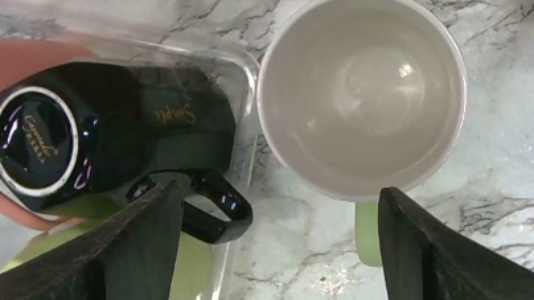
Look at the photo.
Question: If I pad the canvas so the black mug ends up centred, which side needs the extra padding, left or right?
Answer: Left.

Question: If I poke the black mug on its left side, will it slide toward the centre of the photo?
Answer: Yes.

